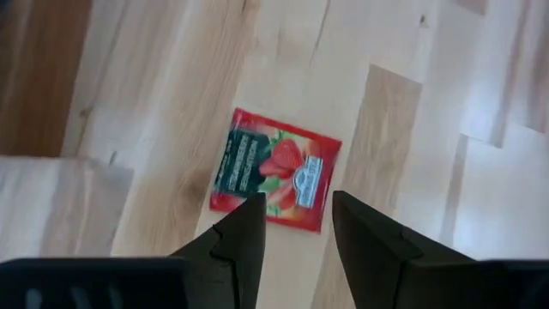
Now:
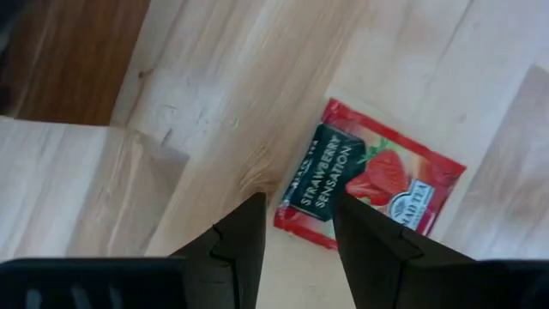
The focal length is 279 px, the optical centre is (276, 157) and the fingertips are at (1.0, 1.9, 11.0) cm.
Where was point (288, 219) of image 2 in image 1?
[219, 202]
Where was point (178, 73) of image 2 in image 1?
[114, 107]
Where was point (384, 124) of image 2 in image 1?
[279, 121]
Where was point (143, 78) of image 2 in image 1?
[85, 115]
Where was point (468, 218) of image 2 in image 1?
[353, 179]
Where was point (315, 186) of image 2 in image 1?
[236, 174]
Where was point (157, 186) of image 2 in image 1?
[110, 197]
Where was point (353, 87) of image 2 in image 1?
[252, 97]
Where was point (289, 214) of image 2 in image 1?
[220, 198]
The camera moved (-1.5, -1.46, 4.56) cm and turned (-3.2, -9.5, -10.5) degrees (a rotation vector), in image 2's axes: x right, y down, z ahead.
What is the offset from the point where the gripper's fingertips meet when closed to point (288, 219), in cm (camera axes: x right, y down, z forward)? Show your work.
In image 1: (219, 202)
Lens distortion: small
Without the rotation = (219, 202) rotated by (3.2, 9.5, 10.5) degrees = (260, 179)
Shift in y = 179 − 219 = -40 px
Pixels from centre = 179 − 157 = 22 px
Depth = (focal length × move down − pixels from centre × move ahead) / shift = (279 × (-1.46) − 22 × 4.56) / (-40) = (-407.34 − 100.32) / (-40) = -507.66 / (-40) = 12.7 cm
Right of the camera = (x − centre x) × depth / focal length = (288 − 276) × 12.7 / 279 = 0.5 cm
Down from the camera = (y − centre y) × depth / focal length = (219 − 157) × 12.7 / 279 = 2.8 cm
Offset = (right, down, depth) − fingertips = (0.5, 2.8, 12.7) − (1.0, 1.9, 11.0) = (-0.5, 0.9, 1.7) cm
Would closing now pinch that exact spot? maybe
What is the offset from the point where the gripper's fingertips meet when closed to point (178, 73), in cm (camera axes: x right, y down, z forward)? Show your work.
In image 1: (114, 107)
Lens distortion: small
Without the rotation = (114, 107) rotated by (3.2, 9.5, 10.5) degrees = (181, 72)
Shift in x = 181 − 178 = 3 px, too small to triangulate
Estimated depth ≈ 12.6 cm
Right of the camera = (x − centre x) × depth / focal length = (178 − 276) × 12.6 / 279 = -4.4 cm
Down from the camera = (y − centre y) × depth / focal length = (73 − 157) × 12.6 / 279 = -3.8 cm
Offset = (right, down, depth) − fingertips = (-4.4, -3.8, 12.6) − (1.0, 1.9, 11.0) = (-5.4, -5.7, 1.6) cm
Would closing now pinch that exact spot? no
